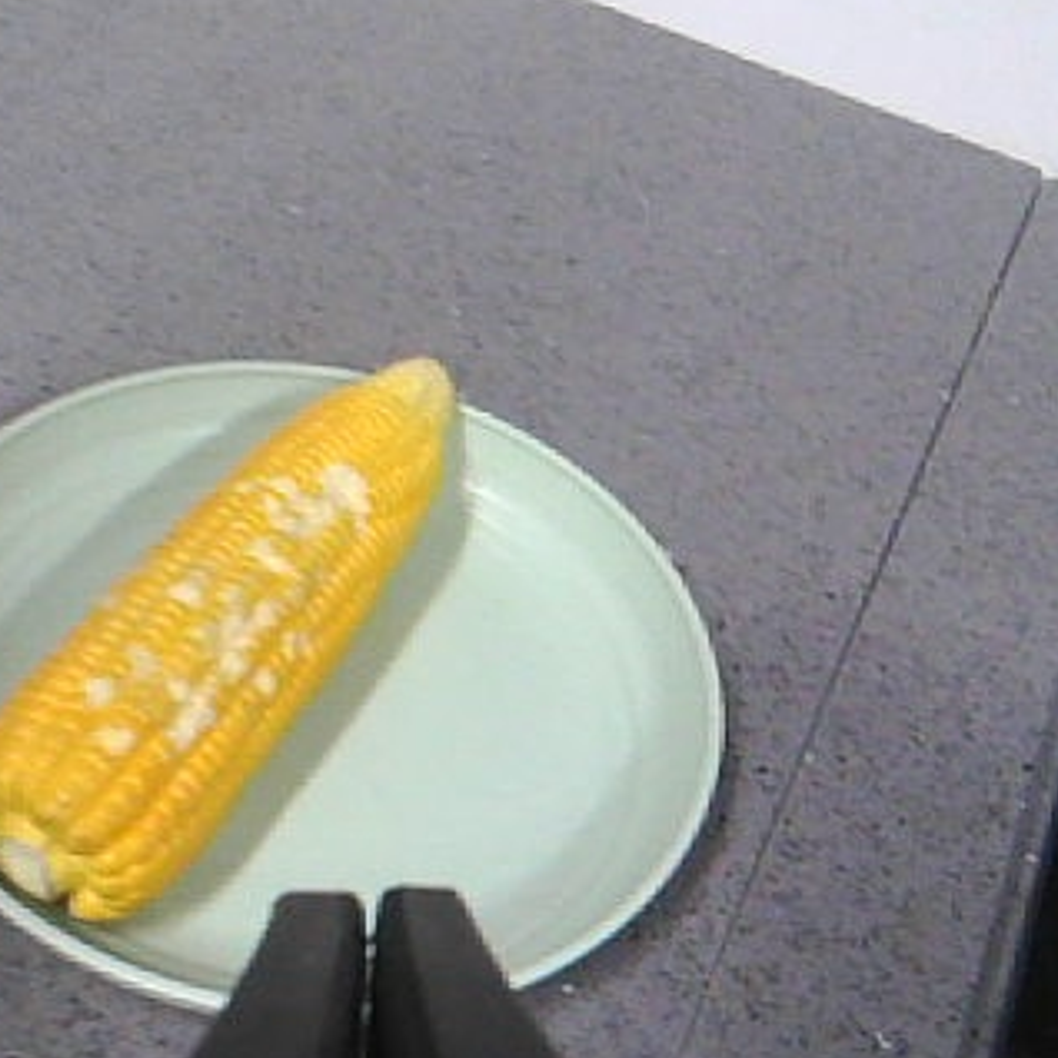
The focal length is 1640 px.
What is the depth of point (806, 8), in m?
0.653
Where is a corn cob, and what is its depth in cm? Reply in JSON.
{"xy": [121, 753], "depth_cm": 32.6}
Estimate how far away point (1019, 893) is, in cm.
40.1
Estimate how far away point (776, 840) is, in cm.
39.9
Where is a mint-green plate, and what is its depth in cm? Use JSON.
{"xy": [514, 743], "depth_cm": 39.9}
